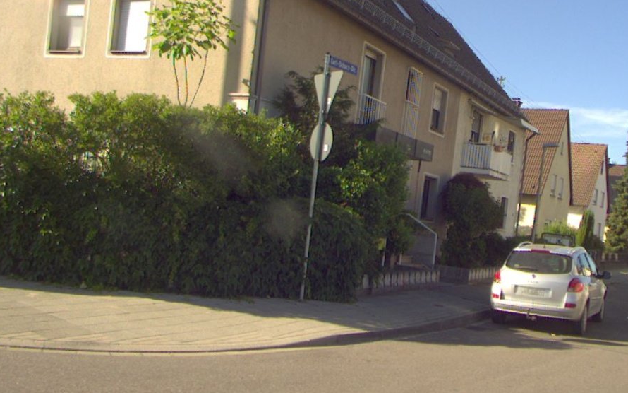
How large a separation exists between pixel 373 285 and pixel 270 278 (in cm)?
283

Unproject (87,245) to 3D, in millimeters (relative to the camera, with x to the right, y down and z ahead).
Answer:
(-3052, 655, 9725)

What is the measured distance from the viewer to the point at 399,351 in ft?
28.5

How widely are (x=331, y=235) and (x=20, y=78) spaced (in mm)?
10331

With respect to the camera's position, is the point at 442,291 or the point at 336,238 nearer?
the point at 336,238

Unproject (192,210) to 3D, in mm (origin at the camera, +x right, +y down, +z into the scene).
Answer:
(-1695, 204, 10033)

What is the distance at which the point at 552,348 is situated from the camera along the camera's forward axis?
10.2 meters

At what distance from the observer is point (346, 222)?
11347 millimetres

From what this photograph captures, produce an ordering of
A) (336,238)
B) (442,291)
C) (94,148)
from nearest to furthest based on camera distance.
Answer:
(94,148) → (336,238) → (442,291)

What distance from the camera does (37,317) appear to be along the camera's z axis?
787 centimetres

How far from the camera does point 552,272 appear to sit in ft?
37.6

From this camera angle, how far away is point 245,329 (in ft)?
28.5

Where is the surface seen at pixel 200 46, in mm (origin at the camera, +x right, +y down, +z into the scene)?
(-1957, -2506, 12439)

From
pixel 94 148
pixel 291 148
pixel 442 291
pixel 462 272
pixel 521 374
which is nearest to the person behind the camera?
pixel 521 374

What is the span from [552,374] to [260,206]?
4.79m

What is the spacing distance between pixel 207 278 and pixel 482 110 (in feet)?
55.2

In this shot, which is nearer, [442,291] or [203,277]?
[203,277]

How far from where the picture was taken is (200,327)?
8488 millimetres

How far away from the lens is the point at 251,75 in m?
14.0

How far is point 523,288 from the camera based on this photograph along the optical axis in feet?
38.6

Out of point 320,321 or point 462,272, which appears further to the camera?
point 462,272

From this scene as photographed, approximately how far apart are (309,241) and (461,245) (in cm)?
825

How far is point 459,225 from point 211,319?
10.9 meters
